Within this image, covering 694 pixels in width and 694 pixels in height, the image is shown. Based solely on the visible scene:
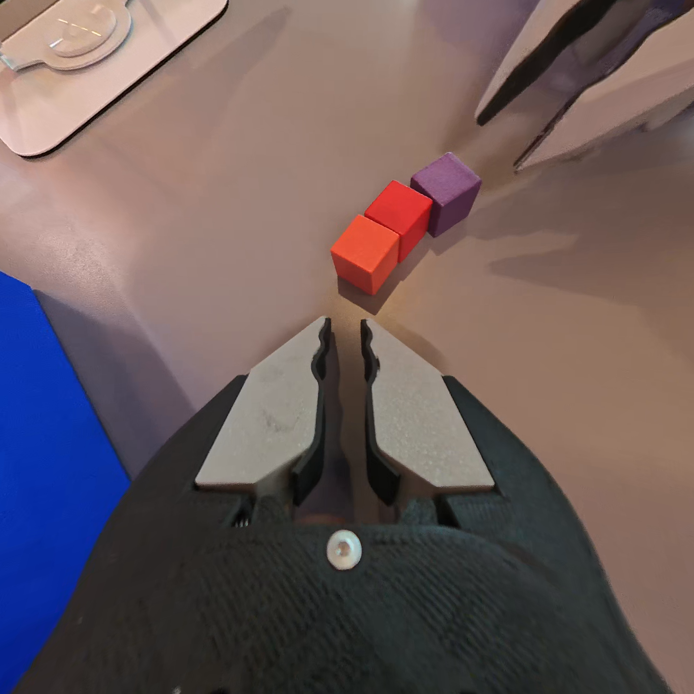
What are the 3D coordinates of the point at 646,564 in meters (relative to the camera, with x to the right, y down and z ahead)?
(0.119, 0.086, 0.116)

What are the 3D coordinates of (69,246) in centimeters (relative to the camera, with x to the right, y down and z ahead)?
(-19.1, -6.9, 20.1)

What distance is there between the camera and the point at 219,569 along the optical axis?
4.7 centimetres

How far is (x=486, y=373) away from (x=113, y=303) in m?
0.224

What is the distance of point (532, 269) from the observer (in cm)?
15.5

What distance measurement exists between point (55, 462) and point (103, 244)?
148 mm

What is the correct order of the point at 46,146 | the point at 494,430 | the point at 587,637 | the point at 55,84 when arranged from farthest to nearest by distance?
the point at 55,84 > the point at 46,146 > the point at 494,430 > the point at 587,637

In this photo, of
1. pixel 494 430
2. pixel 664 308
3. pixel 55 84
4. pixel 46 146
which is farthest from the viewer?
pixel 55 84

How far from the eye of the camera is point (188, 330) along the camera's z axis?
0.564 ft

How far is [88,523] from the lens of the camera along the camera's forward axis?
0.115 m

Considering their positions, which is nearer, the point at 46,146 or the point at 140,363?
the point at 140,363

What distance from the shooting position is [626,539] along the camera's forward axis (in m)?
0.119

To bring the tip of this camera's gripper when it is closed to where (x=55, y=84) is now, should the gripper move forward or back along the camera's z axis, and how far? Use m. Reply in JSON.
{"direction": "forward", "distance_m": 0.096}

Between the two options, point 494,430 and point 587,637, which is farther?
point 494,430

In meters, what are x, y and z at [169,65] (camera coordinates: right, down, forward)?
(-0.148, -0.234, 0.242)

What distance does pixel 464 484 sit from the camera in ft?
0.210

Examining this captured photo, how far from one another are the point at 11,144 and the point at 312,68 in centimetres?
24.8

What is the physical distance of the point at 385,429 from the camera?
7.6cm

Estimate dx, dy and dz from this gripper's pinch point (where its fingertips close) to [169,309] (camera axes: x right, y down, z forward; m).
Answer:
(-0.108, -0.008, 0.025)

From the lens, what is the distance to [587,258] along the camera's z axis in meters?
0.153

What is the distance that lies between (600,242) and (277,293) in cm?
17.8

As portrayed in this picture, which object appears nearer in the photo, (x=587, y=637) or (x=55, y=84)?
(x=587, y=637)

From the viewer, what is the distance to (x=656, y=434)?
12.7 centimetres

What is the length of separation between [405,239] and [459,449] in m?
0.112

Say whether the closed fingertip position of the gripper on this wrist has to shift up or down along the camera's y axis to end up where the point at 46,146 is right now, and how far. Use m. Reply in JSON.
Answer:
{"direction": "up", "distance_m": 0.141}

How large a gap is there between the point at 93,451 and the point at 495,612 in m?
0.177

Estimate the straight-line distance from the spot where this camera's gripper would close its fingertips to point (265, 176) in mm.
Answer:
122
